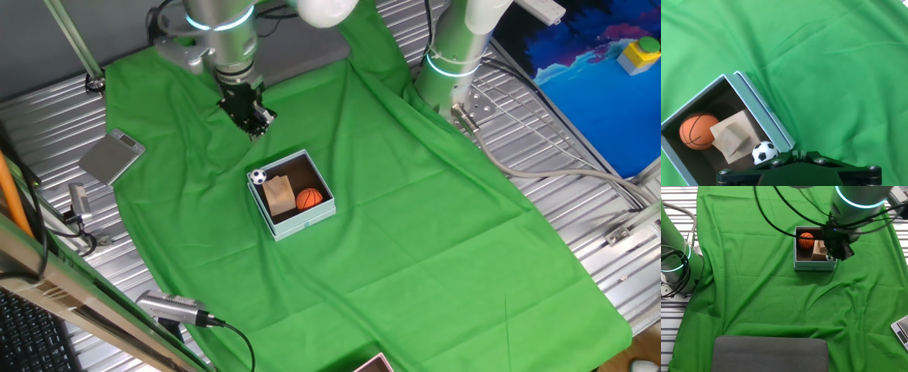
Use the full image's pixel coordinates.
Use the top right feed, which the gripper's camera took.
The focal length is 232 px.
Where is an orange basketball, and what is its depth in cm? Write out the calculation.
Location: (698, 131)
Edges: (692, 149), (702, 112)
Size in pixels = √((702 - 692)² + (149 - 112)²) = 38 px
Physical size ≈ 5.7 cm
Distance = focal length × physical size / size in pixels = 232 × 5.7 / 38 = 34.8 cm
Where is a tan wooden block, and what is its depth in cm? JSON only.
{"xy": [734, 137], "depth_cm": 31.0}
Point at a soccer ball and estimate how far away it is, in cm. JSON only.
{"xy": [764, 152], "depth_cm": 30.7}
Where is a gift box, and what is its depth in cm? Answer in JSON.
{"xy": [766, 111], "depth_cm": 37.6}
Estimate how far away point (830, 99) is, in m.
0.383
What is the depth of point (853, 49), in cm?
37.5
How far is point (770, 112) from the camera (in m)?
0.377
